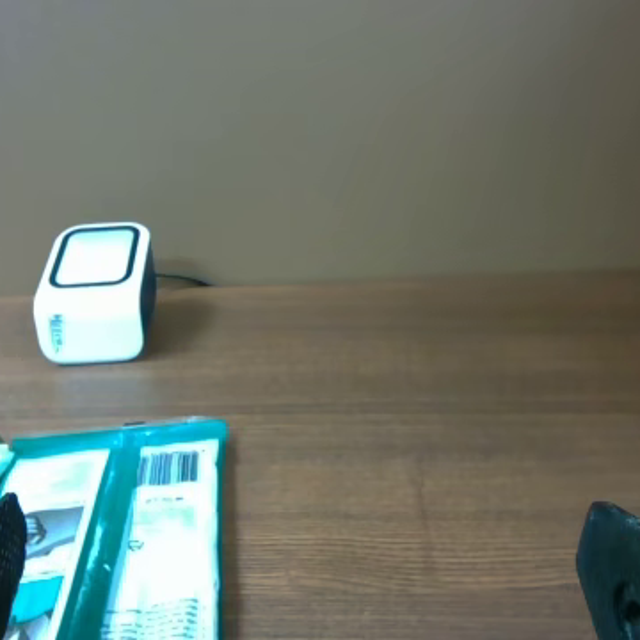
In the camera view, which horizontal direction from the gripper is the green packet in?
Left
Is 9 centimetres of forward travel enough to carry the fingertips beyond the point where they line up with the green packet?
Nope
